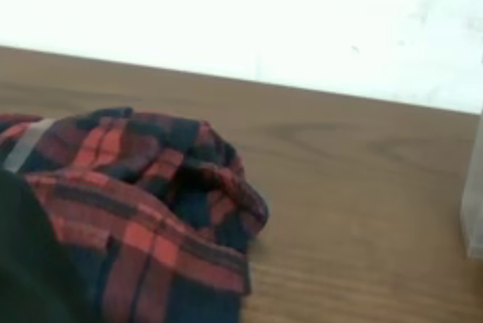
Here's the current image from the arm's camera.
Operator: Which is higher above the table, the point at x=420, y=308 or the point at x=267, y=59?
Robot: The point at x=267, y=59
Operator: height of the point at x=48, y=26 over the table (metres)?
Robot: Roughly 0.023 metres
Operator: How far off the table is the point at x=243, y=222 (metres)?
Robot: Roughly 0.024 metres
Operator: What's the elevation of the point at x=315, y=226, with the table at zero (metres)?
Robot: Roughly 0.000 metres
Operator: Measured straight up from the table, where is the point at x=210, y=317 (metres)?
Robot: Roughly 0.024 metres
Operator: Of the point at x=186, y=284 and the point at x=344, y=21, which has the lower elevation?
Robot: The point at x=186, y=284
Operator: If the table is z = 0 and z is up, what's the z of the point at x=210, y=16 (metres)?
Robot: Roughly 0.055 metres
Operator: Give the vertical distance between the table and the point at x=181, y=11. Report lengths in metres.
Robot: Roughly 0.056 metres
